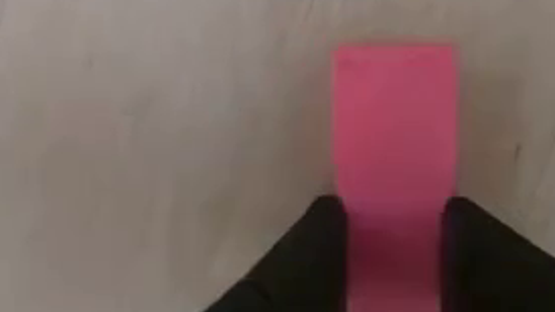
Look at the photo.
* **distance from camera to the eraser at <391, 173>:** 4 inches
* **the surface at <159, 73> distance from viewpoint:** 4 inches
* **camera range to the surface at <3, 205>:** 4 inches
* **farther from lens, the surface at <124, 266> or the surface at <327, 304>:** The surface at <124, 266>
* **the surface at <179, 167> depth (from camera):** 4 inches
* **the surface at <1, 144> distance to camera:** 4 inches
